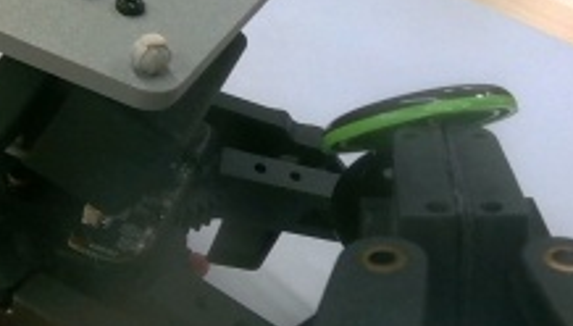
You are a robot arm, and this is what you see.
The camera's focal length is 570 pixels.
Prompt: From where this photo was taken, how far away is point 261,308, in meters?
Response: about 0.226 m

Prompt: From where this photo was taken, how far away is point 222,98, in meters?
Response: about 0.156 m

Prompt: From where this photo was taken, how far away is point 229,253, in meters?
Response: about 0.181 m

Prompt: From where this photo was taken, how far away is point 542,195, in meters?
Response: about 0.249 m

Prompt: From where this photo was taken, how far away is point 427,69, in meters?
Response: about 0.330 m

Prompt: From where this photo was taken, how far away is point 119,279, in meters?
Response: about 0.123 m

